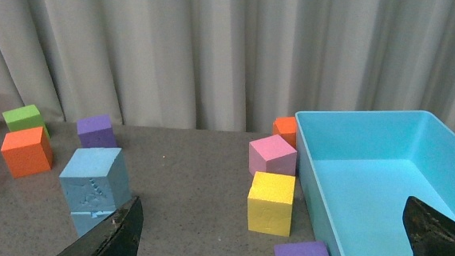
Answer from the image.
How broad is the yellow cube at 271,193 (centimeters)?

5.8 cm

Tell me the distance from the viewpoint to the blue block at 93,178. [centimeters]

37.5 cm

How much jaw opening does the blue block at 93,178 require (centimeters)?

8.5 cm

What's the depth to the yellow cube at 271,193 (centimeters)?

42.6 cm

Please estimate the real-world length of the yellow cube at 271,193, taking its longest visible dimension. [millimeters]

82 mm

